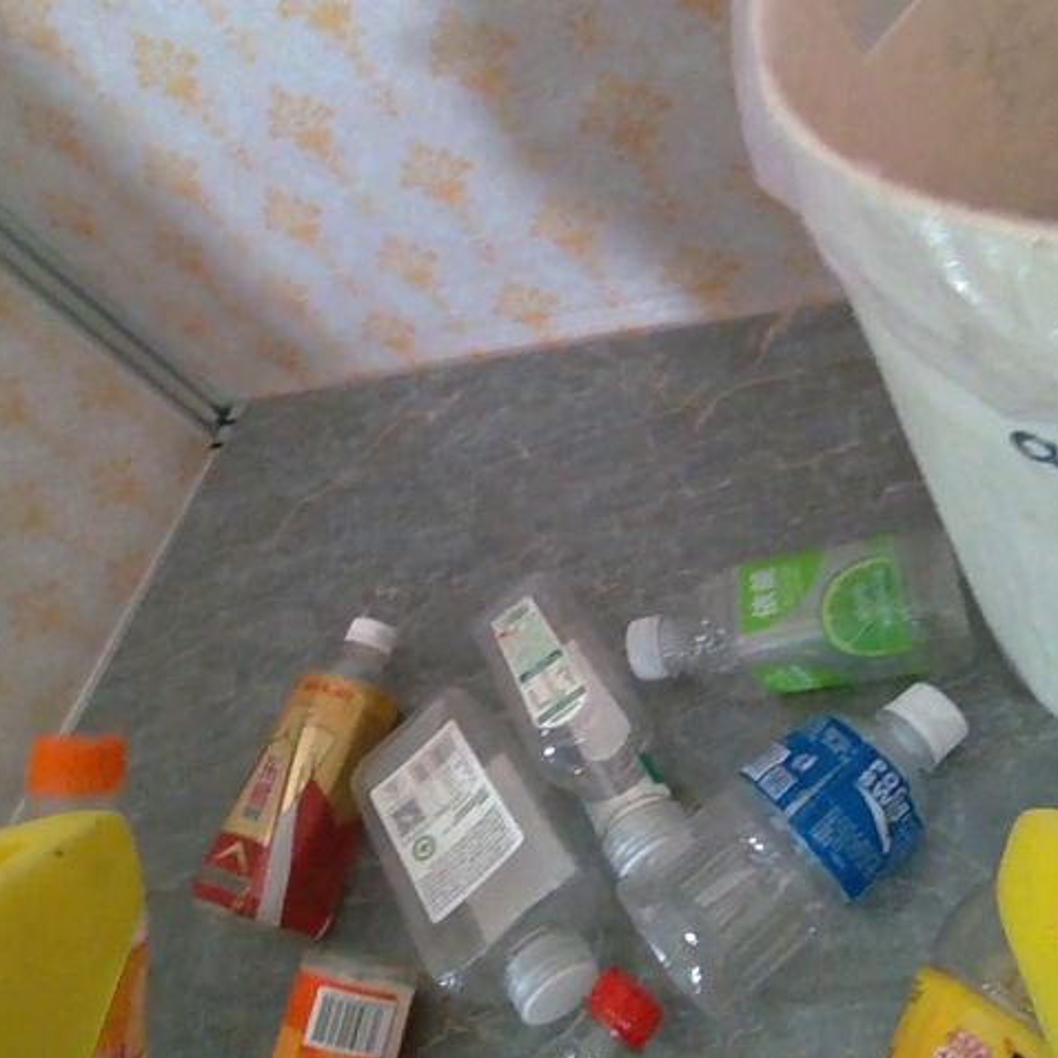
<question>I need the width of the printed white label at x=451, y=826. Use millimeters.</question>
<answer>About 60 mm</answer>
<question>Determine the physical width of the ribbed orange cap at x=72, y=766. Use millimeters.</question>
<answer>About 21 mm</answer>
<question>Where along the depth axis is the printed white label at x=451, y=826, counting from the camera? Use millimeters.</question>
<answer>About 428 mm</answer>
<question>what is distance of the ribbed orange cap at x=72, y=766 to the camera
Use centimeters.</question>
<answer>About 30.2 cm</answer>
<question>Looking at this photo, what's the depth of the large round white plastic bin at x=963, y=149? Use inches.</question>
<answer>About 12.6 in</answer>
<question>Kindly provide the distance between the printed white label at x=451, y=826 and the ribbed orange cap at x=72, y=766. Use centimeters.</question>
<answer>About 18.3 cm</answer>
